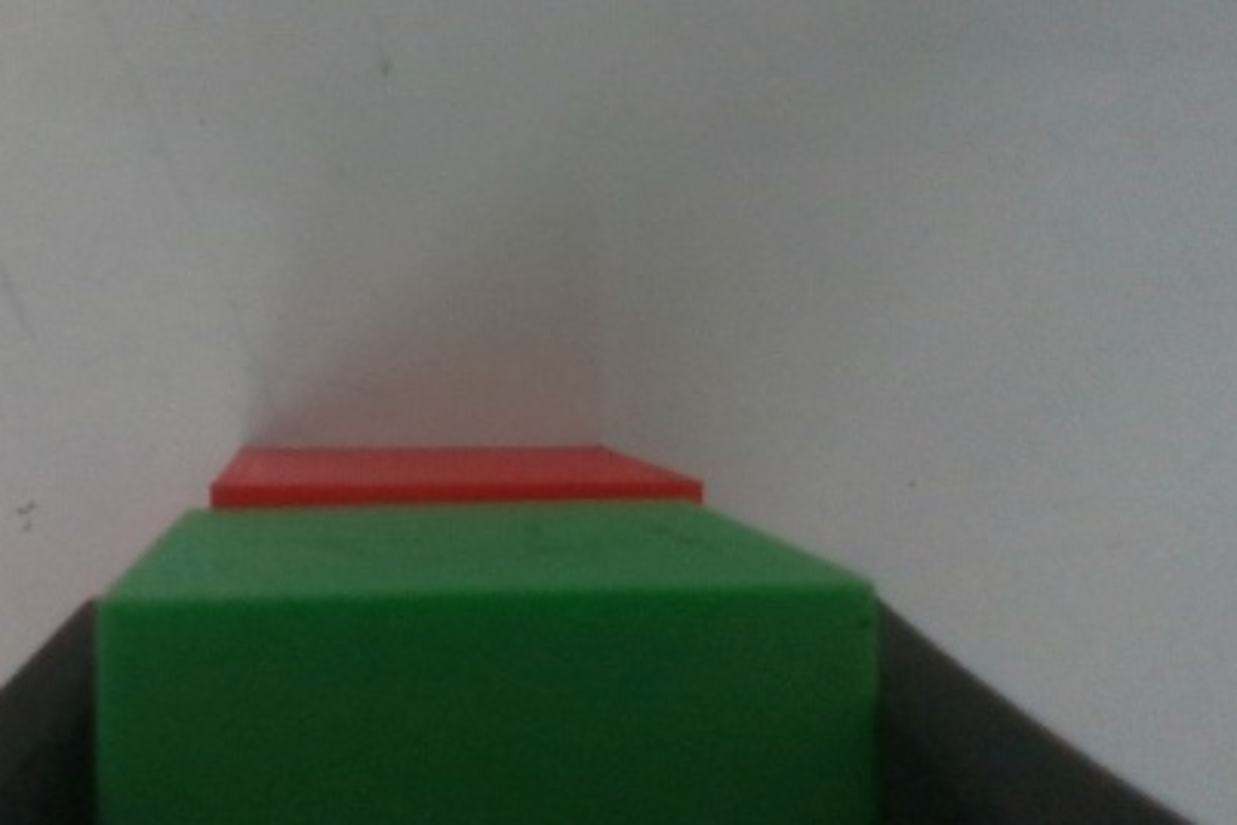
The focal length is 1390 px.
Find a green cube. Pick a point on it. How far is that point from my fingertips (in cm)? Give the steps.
Where the fingertips would meet: at (480, 674), depth ≈ 11.9 cm
Green cube: at (438, 697), depth ≈ 8.6 cm
Ahead = object depth − fingertip depth = 8.6 − 11.9 = -3.3 cm
Right of the fingertips ≈ -0.4 cm
Down from the fingertips ≈ -0.6 cm
Distance = √(ahead² + right² + down²) = √((-3.3)² + (-0.4)² + (-0.6)²) = 3.4 cm
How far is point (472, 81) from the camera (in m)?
0.183
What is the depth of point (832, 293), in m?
0.185
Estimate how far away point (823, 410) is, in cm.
18.5
